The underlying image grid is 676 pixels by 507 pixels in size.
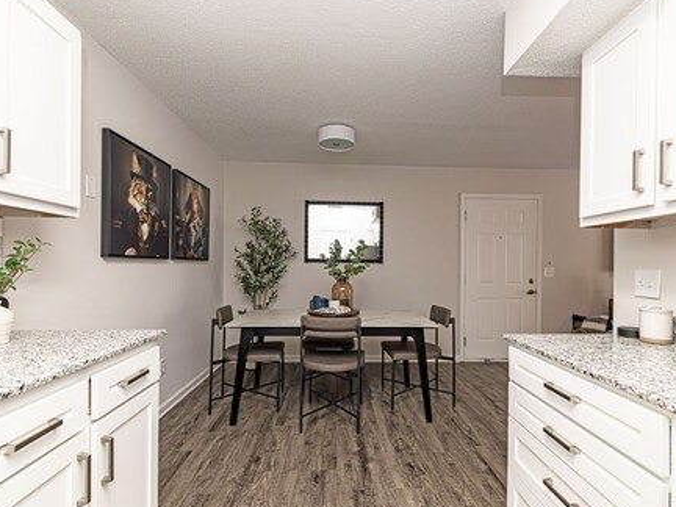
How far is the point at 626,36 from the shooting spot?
1.51m

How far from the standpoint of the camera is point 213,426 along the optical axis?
2.93 meters

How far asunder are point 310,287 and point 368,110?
236cm

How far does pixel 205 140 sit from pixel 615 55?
357 cm

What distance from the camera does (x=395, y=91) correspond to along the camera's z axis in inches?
116

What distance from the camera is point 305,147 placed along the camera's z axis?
14.2 feet

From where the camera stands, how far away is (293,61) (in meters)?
2.53

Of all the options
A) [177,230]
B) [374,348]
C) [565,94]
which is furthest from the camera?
[374,348]

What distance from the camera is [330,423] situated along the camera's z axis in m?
2.98

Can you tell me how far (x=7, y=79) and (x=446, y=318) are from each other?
3.05 m

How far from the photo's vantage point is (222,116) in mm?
3518

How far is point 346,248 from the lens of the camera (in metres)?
5.00

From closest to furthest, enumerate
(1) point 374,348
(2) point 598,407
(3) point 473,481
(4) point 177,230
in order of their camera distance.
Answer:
(2) point 598,407
(3) point 473,481
(4) point 177,230
(1) point 374,348

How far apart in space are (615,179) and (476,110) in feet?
6.26

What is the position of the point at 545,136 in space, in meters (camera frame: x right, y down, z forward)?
(2.00, -1.11, 3.87)

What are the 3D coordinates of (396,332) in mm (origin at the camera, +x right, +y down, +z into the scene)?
(462, 619, 3113)

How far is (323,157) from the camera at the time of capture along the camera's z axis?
4.70 metres

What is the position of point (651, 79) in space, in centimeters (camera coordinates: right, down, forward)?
(108, -60, 138)

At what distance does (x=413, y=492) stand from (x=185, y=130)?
336 centimetres

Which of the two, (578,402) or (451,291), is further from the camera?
(451,291)

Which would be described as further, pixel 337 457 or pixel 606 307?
pixel 606 307

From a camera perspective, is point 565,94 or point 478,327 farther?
point 478,327

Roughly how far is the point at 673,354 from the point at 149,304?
2.99 m
